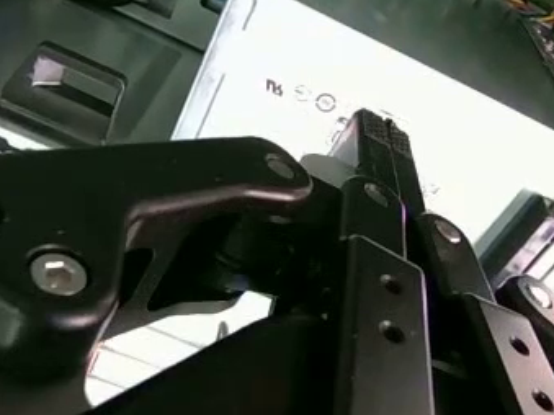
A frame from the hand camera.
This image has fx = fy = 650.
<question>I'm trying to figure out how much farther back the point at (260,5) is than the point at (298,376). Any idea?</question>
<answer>around 11.0 cm</answer>
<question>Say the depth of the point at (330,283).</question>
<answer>around 9.7 cm</answer>
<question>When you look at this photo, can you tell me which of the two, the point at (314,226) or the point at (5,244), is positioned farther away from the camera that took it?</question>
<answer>the point at (314,226)</answer>
